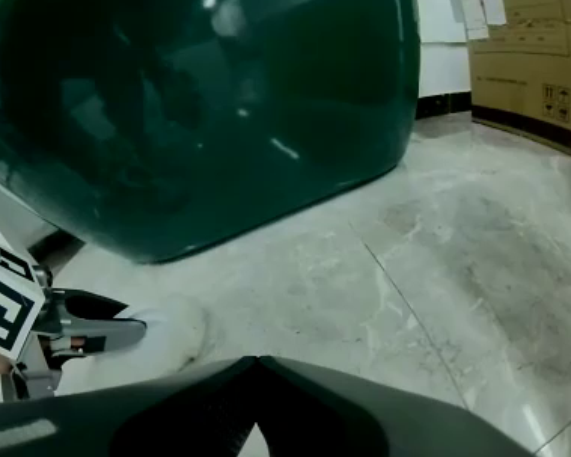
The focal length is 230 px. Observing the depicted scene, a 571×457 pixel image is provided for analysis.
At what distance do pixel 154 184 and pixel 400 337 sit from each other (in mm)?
390

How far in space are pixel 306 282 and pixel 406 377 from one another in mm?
170

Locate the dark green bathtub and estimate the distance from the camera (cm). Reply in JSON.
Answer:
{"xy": [189, 79], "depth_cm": 26.2}

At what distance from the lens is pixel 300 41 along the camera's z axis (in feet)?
0.932

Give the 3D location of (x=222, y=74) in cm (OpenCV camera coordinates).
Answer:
(-8.1, -21.1, 27.5)

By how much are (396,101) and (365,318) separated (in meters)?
0.403

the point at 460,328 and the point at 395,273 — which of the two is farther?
the point at 395,273

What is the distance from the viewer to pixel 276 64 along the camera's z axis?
11.48 inches

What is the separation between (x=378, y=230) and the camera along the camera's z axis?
14.27 inches

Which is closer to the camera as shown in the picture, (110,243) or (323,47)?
(323,47)

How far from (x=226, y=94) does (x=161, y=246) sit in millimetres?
295

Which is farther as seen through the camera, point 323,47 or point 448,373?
point 323,47

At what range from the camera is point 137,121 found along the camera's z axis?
0.264m

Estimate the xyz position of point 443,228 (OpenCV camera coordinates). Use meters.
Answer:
(0.246, -0.004, 0.322)

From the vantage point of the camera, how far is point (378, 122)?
411 millimetres

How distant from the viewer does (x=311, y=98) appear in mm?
339

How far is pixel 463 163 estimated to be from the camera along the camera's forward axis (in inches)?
18.85

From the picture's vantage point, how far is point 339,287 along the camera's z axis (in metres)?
0.286
